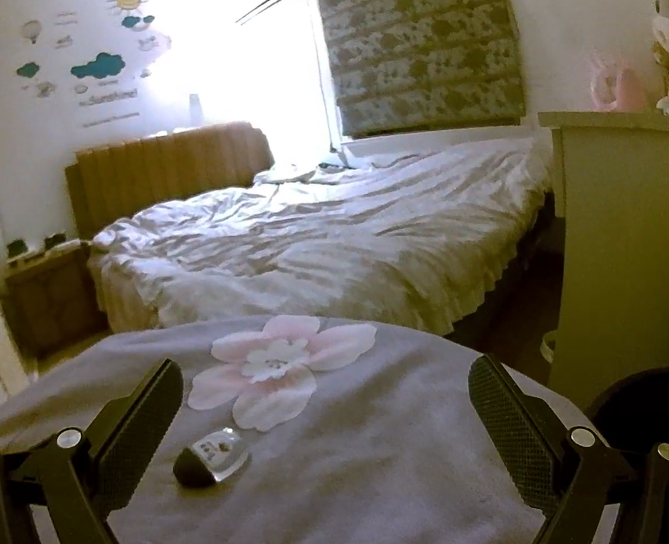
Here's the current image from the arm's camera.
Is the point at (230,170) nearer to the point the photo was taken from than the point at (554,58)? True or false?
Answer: false
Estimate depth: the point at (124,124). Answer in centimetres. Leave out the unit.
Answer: 199
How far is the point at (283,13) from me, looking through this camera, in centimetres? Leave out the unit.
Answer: 215
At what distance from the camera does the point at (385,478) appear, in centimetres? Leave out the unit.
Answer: 18
